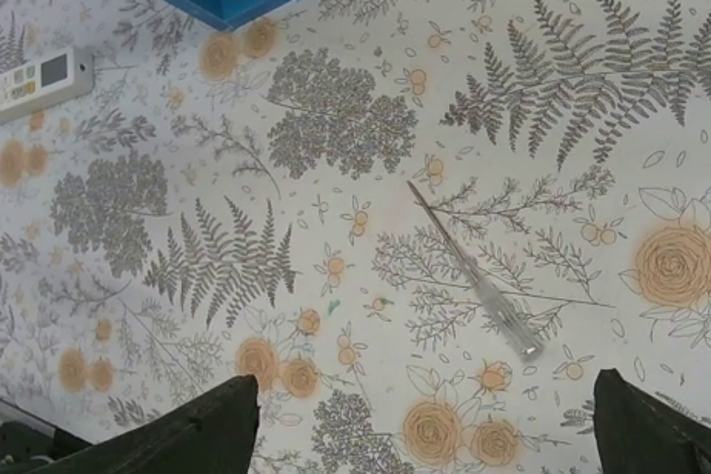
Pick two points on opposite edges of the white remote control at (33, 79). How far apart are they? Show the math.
True size ≈ 3.8 cm
Edge pixels: (28, 64), (43, 107)
Apparent size = √((43 − 28)² + (107 − 64)²) = 46 px
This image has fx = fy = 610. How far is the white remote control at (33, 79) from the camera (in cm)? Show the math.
Depth = focal length × true size ÷ apparent size = 610 × 3.8 ÷ 46 = 50.4 cm
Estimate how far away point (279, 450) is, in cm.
42.8
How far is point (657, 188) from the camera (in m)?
0.316
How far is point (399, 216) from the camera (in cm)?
38.6
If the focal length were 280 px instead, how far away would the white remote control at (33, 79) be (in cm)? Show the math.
Depth = focal length × true size ÷ apparent size = 280 × 3.8 ÷ 46 = 23.1 cm
